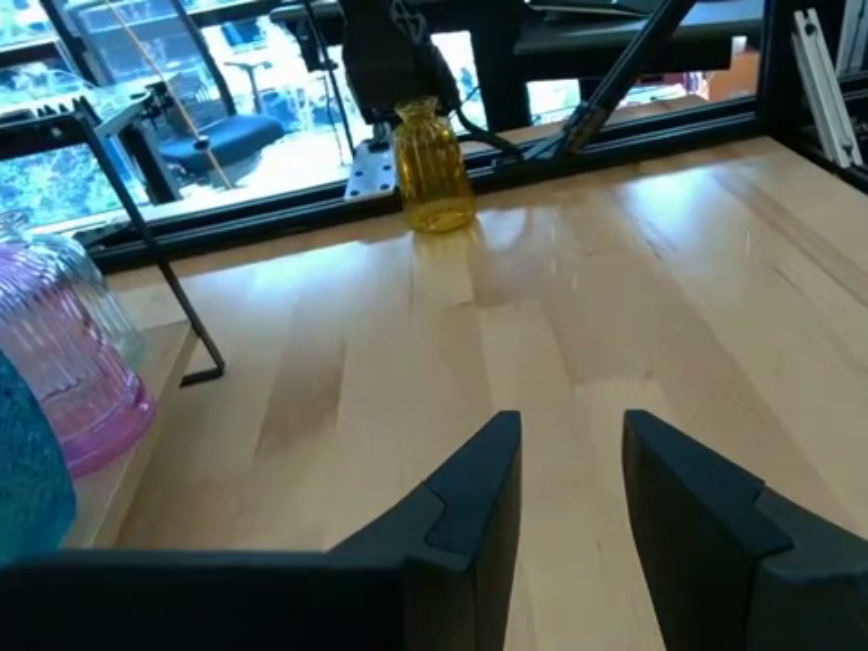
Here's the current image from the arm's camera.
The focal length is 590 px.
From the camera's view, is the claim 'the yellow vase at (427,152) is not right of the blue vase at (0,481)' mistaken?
yes

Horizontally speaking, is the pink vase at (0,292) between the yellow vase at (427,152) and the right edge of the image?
no

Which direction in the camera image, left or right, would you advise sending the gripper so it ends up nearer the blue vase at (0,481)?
left

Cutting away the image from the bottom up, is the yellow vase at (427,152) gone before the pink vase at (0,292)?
no

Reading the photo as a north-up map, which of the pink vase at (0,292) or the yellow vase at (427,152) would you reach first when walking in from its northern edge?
the yellow vase

